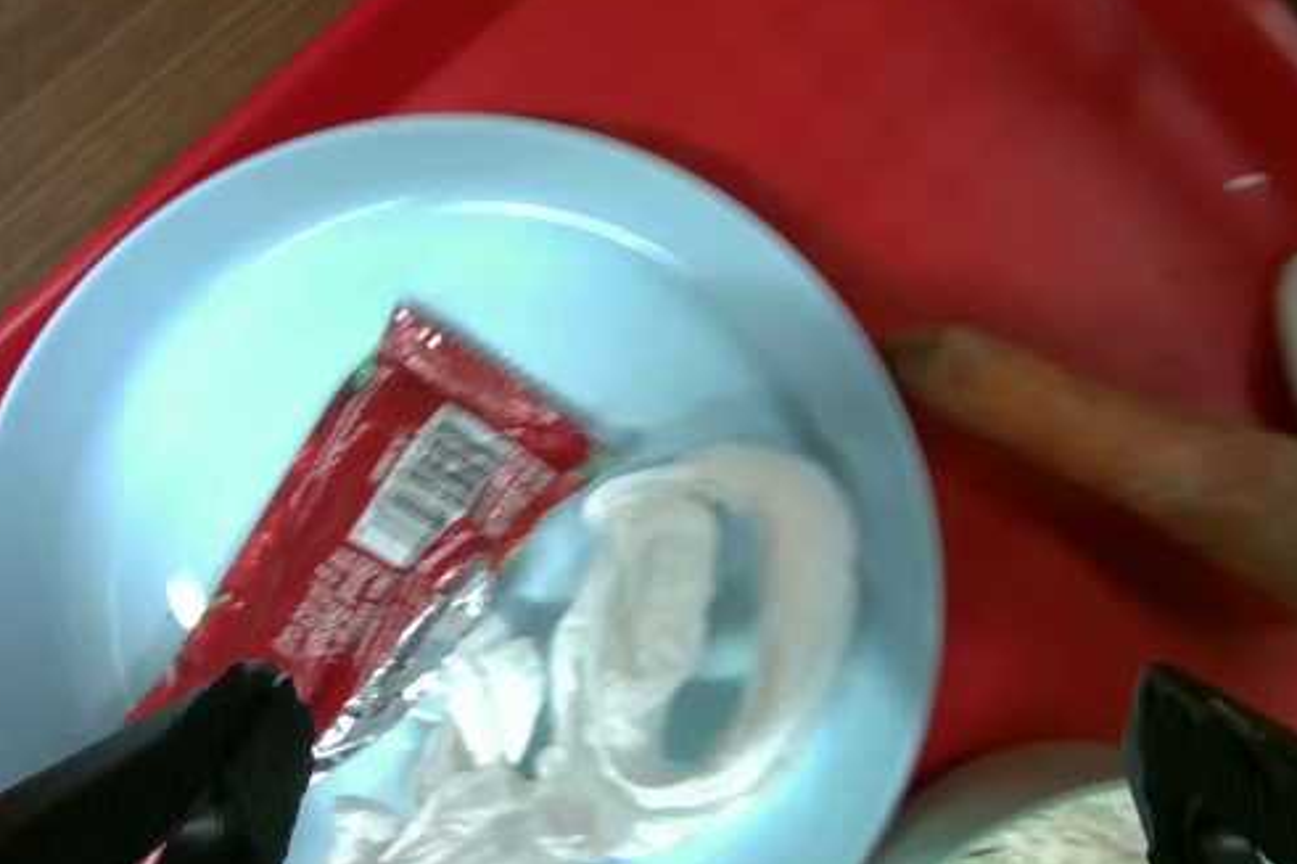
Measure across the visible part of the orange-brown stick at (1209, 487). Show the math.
True size: about 2.7 cm
Endpoints: (1181, 546), (1242, 420)
Apparent size = sqrt((1242 - 1181)^2 + (546 - 420)^2) = 140 px
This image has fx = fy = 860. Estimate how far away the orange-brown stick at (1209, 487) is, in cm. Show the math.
Depth = focal length * true size / apparent size = 860 * 2.7 / 140 = 16.6 cm
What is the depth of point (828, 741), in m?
0.174
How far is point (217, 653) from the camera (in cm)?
16.9
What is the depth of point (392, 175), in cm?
17.0
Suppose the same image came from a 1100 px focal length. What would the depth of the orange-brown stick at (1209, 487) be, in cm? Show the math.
Depth = focal length * true size / apparent size = 1100 * 2.7 / 140 = 21.2 cm
